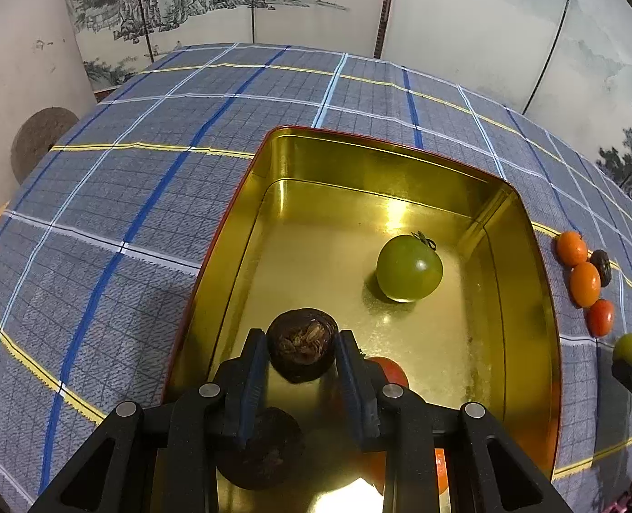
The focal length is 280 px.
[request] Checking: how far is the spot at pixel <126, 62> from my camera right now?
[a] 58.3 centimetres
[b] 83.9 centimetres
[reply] b
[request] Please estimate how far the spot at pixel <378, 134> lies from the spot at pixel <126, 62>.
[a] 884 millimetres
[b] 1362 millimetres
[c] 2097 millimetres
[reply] b
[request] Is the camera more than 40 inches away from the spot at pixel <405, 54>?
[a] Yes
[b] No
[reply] b
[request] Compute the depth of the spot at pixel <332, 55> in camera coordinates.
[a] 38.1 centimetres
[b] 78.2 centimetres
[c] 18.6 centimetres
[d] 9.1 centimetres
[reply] a
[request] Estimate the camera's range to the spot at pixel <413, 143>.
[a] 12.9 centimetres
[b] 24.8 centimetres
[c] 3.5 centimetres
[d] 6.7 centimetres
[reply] b
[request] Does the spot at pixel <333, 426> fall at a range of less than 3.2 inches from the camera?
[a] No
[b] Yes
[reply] a
